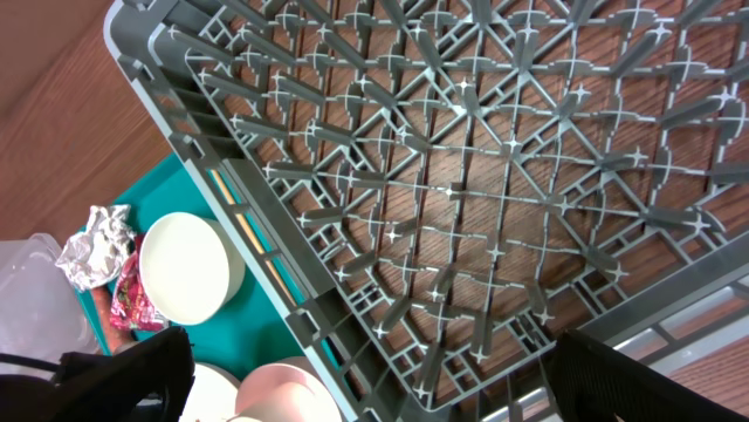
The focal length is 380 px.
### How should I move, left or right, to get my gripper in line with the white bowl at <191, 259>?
left

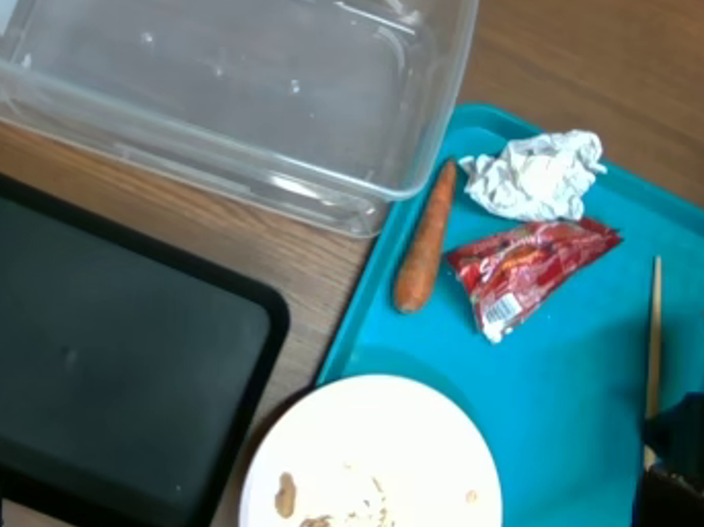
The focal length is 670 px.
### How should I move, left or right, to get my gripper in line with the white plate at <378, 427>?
right

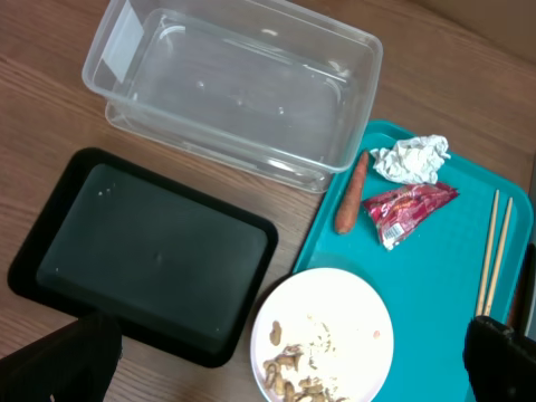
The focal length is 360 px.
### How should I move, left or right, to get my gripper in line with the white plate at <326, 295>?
right

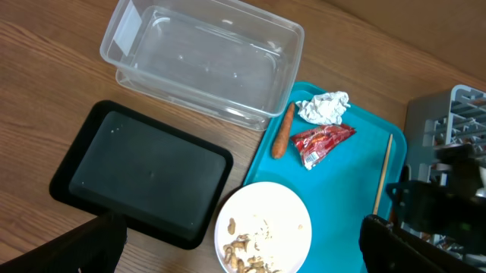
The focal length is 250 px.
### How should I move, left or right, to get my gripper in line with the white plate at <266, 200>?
right

